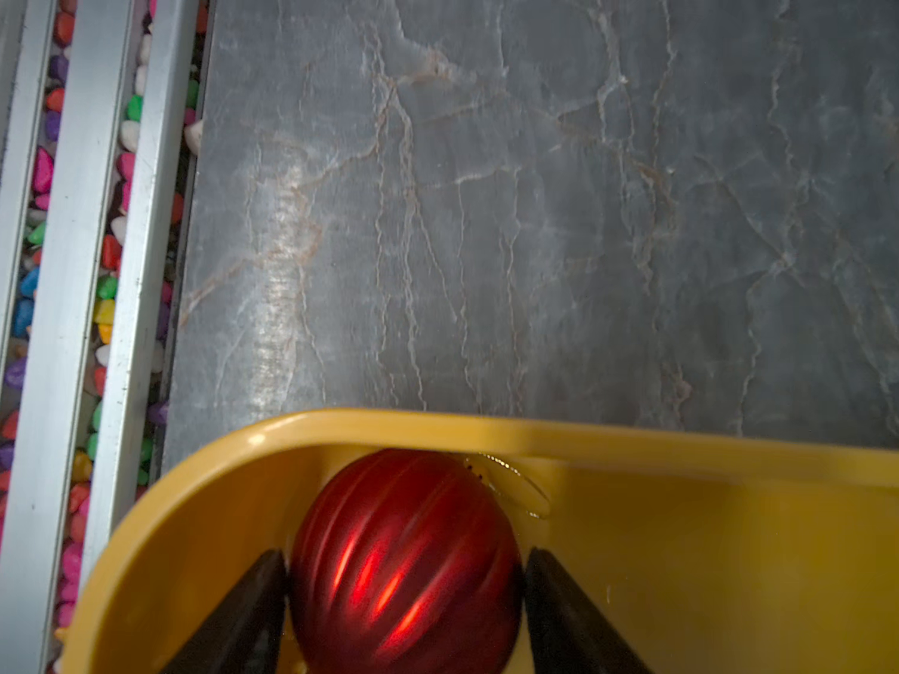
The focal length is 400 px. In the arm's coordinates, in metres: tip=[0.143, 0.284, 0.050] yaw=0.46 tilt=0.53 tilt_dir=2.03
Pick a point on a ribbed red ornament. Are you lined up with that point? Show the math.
Ribbed red ornament: at (404, 556)
Where the gripper would land: (404, 577)
Error right in the image: about 0.000 m
Error up in the image: about 0.010 m
Image right, in the arm's axes = (cos(yaw), sin(yaw)) = (cos(0.46), sin(0.46)) = (0.896, 0.444)
Image up, in the arm's axes = (-sin(yaw), cos(yaw)) = (-0.444, 0.896)
Move = error right * image right + error up * image up = 0.000 * (0.896, 0.444) + 0.010 * (-0.444, 0.896) = (-0.004, 0.009) m
Goal = tip + move = (0.143, 0.284) + (-0.004, 0.009) = (0.139, 0.293) m
Distance to move = sqrt((-0.004)^2 + 0.009^2) = 0.010 m
Lined up (within 0.02 m)? 0.010 < 0.02, so yes
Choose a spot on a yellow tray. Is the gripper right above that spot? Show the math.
Yellow tray: at (774, 565)
Where the gripper would land: (404, 577)
Error right in the image: about 0.117 m
Error up in the image: about -0.011 m (measured in the arm's xy plane; from this camera angle, the point appears above the landing spot)
Image right, in the arm's axes = (cos(yaw), sin(yaw)) = (cos(0.46), sin(0.46)) = (0.896, 0.444)
Image up, in the arm's axes = (-sin(yaw), cos(yaw)) = (-0.444, 0.896)
Move = error right * image right + error up * image up = 0.117 * (0.896, 0.444) + (-0.011) * (-0.444, 0.896) = (0.110, 0.042) m
Goal = tip + move = (0.143, 0.284) + (0.110, 0.042) = (0.253, 0.326) m
Distance to move = sqrt(0.110^2 + 0.042^2) = 0.118 m
Lined up (within 0.02 m)? 0.118 >= 0.02, so no
